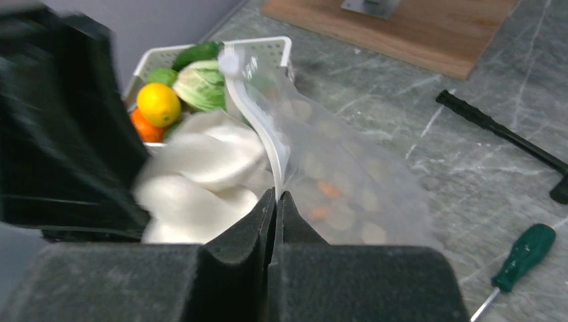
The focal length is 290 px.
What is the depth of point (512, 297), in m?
0.310
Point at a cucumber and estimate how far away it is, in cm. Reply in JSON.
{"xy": [203, 51], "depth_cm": 48.9}
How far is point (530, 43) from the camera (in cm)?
44.4
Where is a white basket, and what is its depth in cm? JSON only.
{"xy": [270, 48], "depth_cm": 48.6}
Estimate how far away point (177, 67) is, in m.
0.538
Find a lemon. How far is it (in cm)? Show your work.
Pixel: (159, 103)
Opposite edges: (146, 85), (171, 123)
Span in pixels = sqrt((171 - 146)^2 + (123 - 85)^2) = 45 px
Actual span: about 7.3 cm
Distance from the camera = focal length * actual span / span in pixels = 290 * 7.3 / 45 = 47.0 cm
